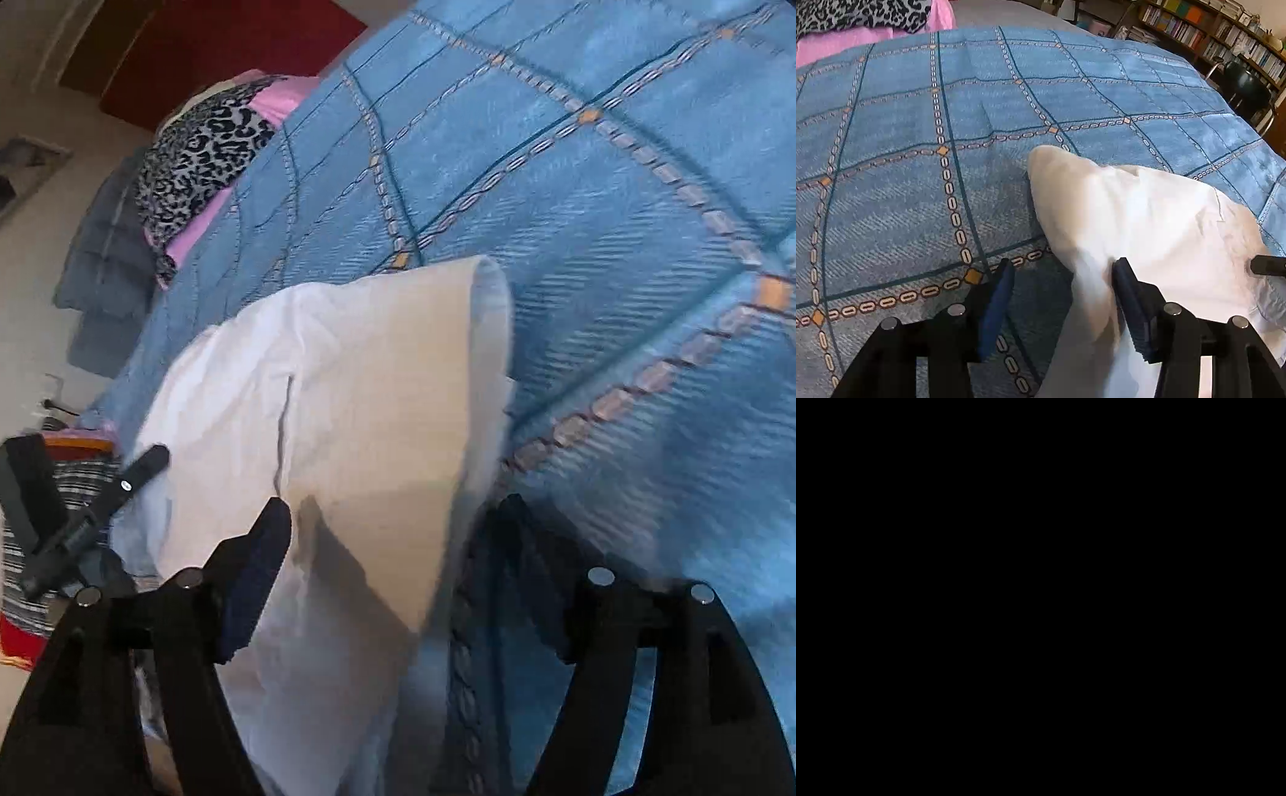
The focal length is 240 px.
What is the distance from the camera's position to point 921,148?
0.687ft

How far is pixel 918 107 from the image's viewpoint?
245 mm

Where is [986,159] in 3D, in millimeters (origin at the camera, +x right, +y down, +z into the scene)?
(-52, -37, 219)

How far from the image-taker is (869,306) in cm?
11.7

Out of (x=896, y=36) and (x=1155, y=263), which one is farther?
(x=896, y=36)

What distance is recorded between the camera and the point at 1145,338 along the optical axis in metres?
0.064

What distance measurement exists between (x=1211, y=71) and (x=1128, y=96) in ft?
4.370

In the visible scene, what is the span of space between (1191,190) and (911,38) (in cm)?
49.2

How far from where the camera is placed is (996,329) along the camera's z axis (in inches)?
3.12

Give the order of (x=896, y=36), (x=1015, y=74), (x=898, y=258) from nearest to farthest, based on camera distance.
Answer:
(x=898, y=258)
(x=1015, y=74)
(x=896, y=36)

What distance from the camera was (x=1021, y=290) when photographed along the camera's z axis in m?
0.154

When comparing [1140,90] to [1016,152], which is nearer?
[1016,152]

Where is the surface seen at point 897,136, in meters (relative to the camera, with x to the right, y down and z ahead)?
(-0.152, -0.066, 0.212)

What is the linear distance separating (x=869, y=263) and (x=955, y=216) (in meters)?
0.080

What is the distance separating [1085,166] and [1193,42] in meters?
2.452

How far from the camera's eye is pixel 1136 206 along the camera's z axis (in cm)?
14.6

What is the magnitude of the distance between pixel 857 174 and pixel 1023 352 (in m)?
0.205

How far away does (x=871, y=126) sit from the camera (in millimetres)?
212

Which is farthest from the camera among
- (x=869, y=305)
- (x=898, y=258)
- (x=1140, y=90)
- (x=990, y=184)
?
(x=1140, y=90)

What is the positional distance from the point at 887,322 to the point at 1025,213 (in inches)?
5.51

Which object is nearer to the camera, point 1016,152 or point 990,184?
point 990,184

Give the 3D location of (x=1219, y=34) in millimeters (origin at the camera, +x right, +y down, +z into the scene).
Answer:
(1539, -1494, 1273)

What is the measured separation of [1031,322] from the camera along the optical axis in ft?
0.463
